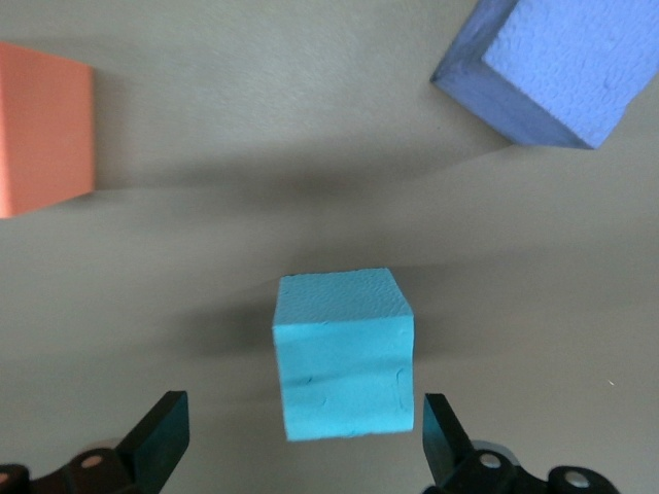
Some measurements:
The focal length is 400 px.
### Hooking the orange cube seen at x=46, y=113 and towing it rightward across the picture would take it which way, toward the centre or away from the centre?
toward the centre

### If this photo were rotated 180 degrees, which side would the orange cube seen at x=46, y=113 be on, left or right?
right

